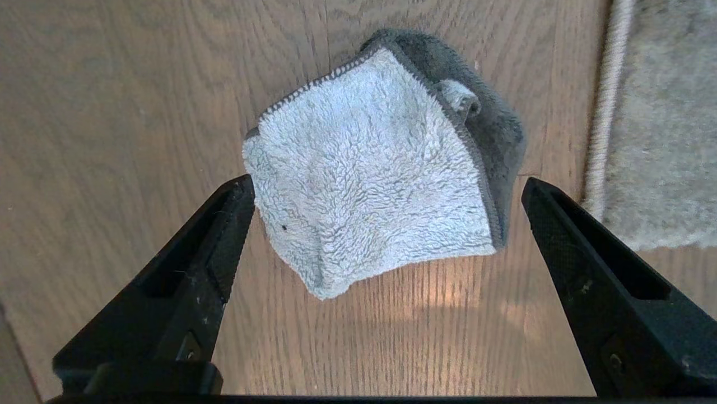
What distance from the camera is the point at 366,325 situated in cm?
25.7

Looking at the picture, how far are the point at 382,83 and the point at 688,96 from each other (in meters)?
0.17

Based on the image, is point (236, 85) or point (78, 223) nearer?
point (236, 85)

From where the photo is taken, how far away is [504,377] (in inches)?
10.82

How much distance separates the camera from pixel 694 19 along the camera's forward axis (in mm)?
184

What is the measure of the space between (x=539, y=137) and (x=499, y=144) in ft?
0.09

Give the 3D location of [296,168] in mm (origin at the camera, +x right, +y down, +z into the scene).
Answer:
(-29, -19, 171)

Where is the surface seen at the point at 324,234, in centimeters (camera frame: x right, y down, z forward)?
(-1.7, 1.3, 18.6)

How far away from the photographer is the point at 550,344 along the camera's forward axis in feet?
0.87

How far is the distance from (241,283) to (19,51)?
0.17 meters

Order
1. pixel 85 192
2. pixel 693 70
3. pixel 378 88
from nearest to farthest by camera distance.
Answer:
1. pixel 378 88
2. pixel 693 70
3. pixel 85 192

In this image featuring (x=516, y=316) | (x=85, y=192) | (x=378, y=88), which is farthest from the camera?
(x=516, y=316)

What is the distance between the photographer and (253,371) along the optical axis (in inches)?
10.63

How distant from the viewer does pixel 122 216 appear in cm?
22.6

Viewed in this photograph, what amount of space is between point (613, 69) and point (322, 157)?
16.5 cm

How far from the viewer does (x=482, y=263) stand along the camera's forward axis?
24.1cm

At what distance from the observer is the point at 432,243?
207 mm

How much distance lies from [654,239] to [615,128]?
0.268 feet

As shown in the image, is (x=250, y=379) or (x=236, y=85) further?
(x=250, y=379)

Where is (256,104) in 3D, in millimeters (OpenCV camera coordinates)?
(-57, -59, 205)

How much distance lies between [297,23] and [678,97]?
8.24 inches

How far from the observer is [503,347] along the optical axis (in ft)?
0.87

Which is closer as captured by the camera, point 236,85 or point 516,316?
point 236,85
